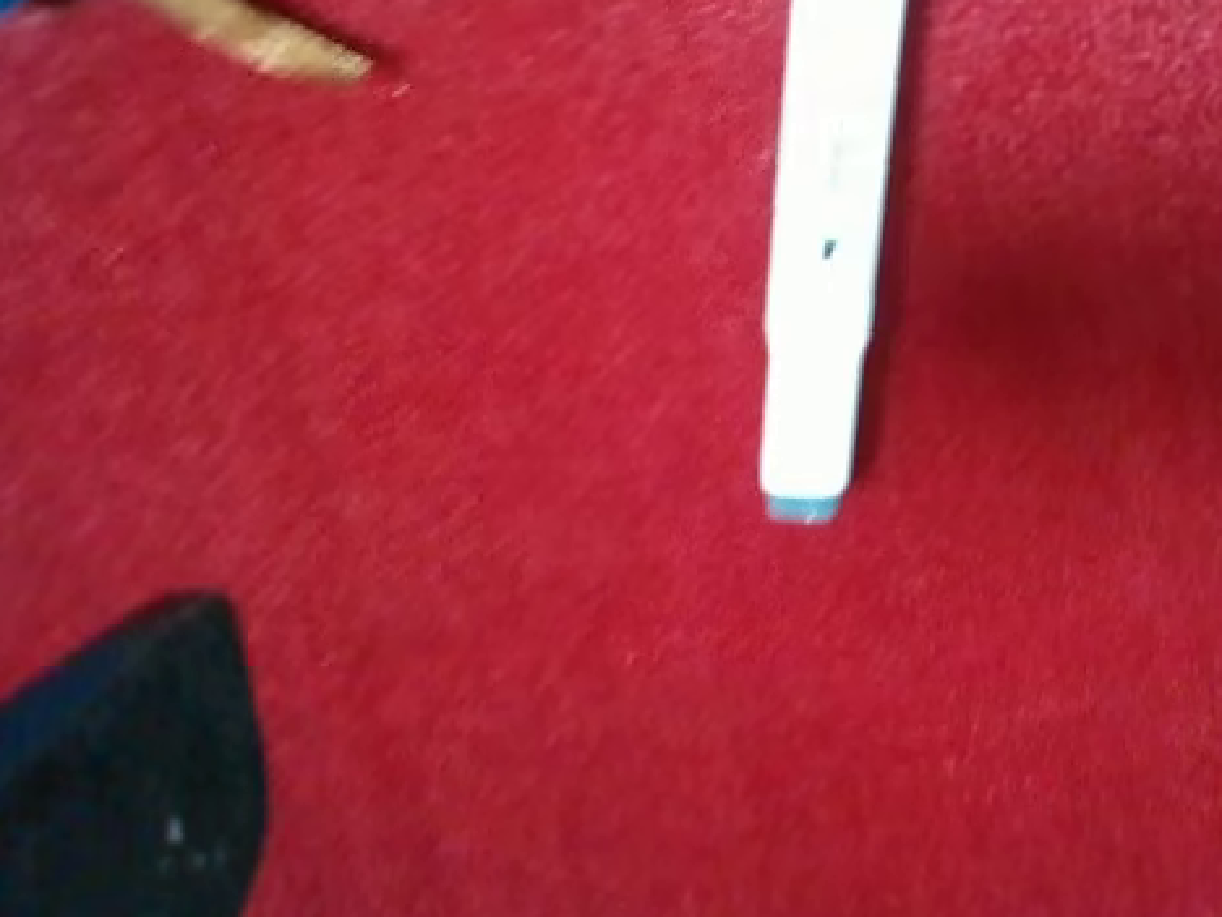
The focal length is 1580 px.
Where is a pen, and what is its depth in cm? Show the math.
Location: (839, 84)
Edge pixels: (783, 84), (897, 95)
Size in the image = sqrt((897 - 783)**2 + (95 - 84)**2) = 115 px
Physical size ~ 1.7 cm
Depth = focal length * physical size / size in the image = 1580 * 1.7 / 115 = 23.4 cm
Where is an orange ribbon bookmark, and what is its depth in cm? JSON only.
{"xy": [220, 16], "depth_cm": 22.0}
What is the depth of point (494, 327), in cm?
24.5
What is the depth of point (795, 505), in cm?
25.3
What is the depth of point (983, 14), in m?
0.236
